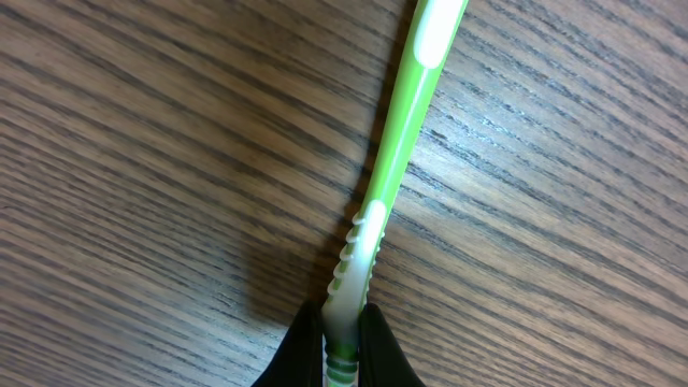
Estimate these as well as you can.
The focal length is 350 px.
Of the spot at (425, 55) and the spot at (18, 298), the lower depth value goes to the spot at (425, 55).
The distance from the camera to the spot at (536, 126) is 4 inches.
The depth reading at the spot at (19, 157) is 4 inches.
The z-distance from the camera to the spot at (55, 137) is 3 inches.
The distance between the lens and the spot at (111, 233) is 4 inches.
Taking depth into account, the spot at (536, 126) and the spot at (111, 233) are 5 inches apart.
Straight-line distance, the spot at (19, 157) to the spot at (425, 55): 4 inches.
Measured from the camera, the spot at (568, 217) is 4 inches away.
